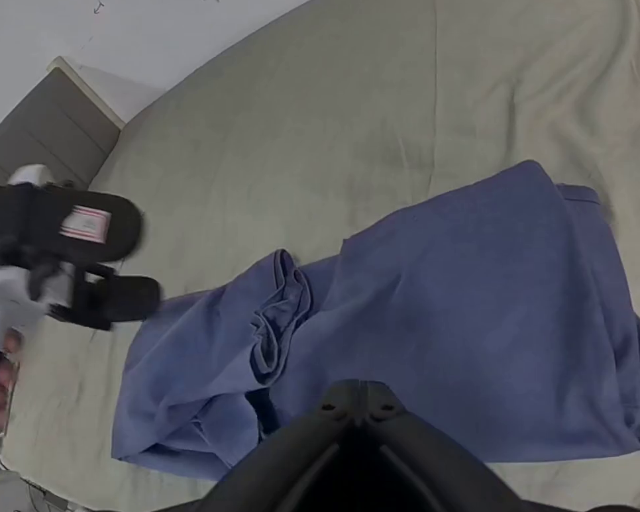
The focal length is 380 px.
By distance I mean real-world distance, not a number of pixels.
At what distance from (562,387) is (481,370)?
4.1cm

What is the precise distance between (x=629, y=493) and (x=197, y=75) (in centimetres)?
122.0

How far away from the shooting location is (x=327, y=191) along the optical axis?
1.214 ft

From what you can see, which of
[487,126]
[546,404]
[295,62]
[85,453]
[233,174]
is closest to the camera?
[546,404]

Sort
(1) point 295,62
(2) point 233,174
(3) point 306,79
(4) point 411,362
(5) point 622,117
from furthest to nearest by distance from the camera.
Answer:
(1) point 295,62, (3) point 306,79, (2) point 233,174, (5) point 622,117, (4) point 411,362

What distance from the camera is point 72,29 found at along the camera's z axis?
96.0cm

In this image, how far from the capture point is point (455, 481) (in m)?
0.060

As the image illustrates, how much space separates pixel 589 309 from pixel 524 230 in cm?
5.9

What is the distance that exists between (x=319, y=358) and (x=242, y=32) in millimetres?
1121

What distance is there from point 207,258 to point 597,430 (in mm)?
391

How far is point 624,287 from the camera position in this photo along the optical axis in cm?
15.0

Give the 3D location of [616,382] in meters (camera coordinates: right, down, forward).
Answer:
(0.137, 0.063, 0.134)

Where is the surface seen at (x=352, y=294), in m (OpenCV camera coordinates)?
(0.020, 0.025, 0.239)

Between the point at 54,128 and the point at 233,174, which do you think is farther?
the point at 54,128

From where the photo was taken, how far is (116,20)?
37.65 inches

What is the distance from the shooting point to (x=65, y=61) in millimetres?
1051

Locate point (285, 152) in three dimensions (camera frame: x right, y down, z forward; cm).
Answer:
(-4.5, -12.9, 45.7)

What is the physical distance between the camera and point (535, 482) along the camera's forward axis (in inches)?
6.09

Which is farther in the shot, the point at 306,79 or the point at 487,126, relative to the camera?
the point at 306,79

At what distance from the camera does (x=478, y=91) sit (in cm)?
33.4

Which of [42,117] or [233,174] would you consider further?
[42,117]

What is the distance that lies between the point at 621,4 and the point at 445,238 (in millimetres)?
417

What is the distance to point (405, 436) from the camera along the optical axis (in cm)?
7.5
